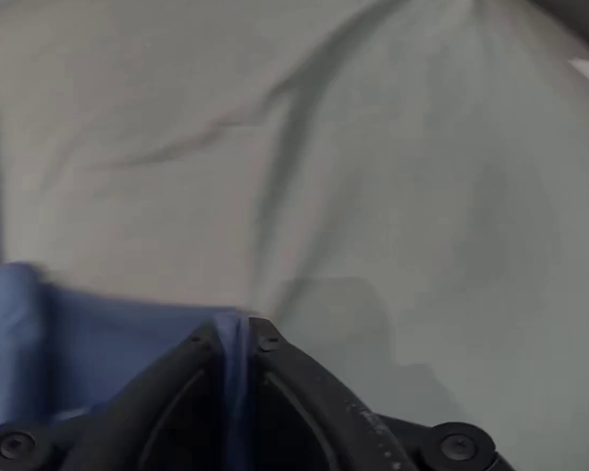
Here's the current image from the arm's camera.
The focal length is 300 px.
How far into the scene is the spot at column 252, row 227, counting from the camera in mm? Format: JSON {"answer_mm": 146}
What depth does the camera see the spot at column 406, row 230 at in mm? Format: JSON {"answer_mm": 145}
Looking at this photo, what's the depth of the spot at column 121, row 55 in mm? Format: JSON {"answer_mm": 239}
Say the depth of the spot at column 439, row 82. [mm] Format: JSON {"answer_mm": 204}
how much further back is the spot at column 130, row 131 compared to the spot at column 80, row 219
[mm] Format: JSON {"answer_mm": 31}
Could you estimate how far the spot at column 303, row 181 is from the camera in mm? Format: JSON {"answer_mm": 157}
